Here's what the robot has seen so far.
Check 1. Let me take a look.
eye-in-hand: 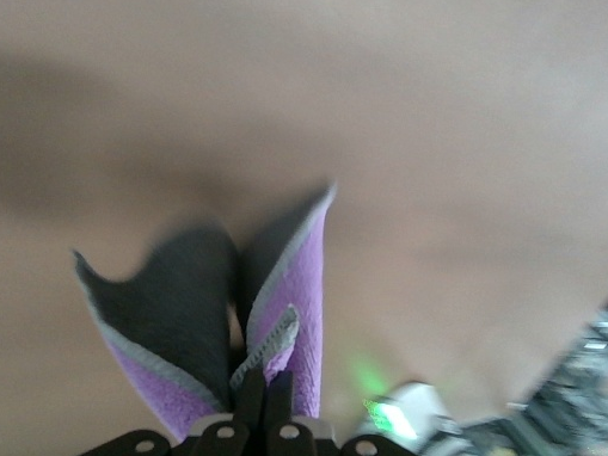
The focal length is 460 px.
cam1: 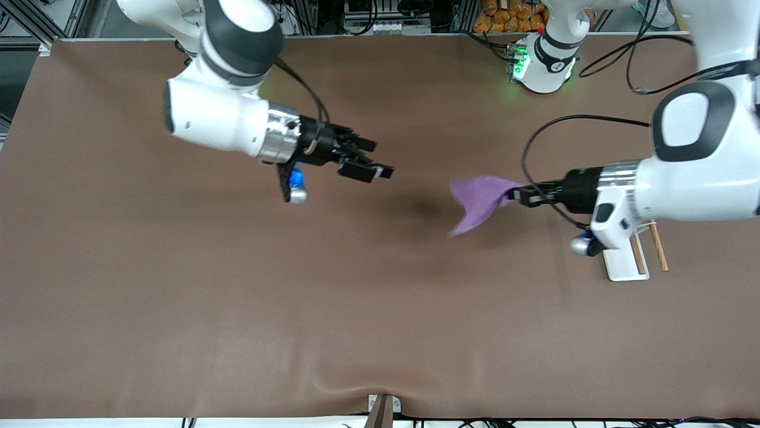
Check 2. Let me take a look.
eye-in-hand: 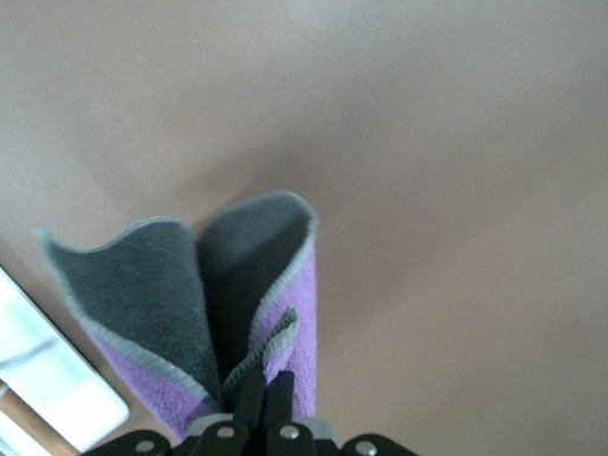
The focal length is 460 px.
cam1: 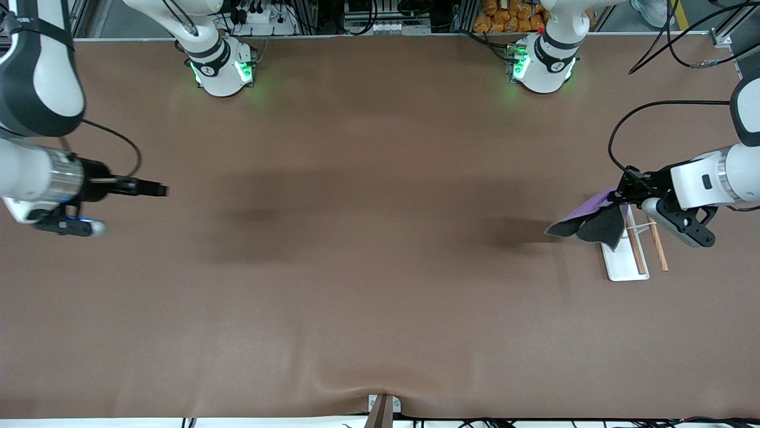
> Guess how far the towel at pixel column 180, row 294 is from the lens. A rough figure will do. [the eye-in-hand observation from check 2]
20 cm
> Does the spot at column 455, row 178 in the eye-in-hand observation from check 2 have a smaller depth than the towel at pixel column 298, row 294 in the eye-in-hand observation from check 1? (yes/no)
No
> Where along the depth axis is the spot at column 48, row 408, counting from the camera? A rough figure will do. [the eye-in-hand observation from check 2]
42 cm
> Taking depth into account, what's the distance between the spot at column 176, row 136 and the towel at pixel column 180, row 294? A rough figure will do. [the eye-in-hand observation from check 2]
27 cm
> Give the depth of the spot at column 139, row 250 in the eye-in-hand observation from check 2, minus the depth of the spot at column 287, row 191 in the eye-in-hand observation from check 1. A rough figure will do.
-34 cm
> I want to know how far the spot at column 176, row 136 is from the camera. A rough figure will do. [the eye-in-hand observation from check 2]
43 cm
